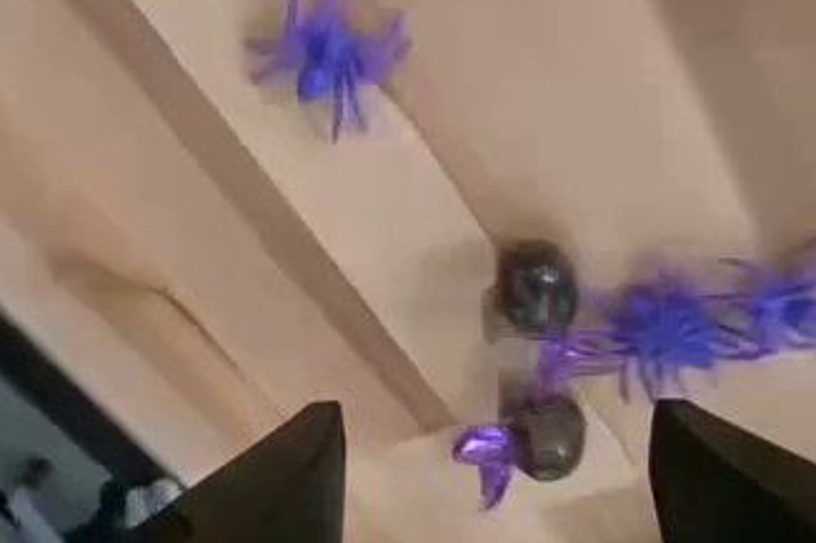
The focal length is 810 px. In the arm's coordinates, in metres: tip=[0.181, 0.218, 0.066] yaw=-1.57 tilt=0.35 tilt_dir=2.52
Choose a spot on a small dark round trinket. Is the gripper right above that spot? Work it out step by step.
Small dark round trinket: at (536, 284)
Spot straight below the gripper: (562, 172)
Error right in the picture ≈ -0.003 m
Error up in the picture ≈ -0.026 m
Picture right, in the arm's axes = (cos(yaw), sin(yaw)) = (cos(-1.57), sin(-1.57)) = (0.001, -1.000)
Picture up, in the arm's axes = (-sin(yaw), cos(yaw)) = (1.000, 0.001)
Move = error right × picture right + error up × picture up = -0.003 × (0.001, -1.000) + (-0.026) × (1.000, 0.001) = (-0.026, 0.003) m
Goal = tip + move = (0.181, 0.218) + (-0.026, 0.003) = (0.155, 0.221) m
Length of the move = √((-0.026)² + 0.003²) = 0.026 m
Lined up (within 0.02 m)? 0.026 ≥ 0.02, so no
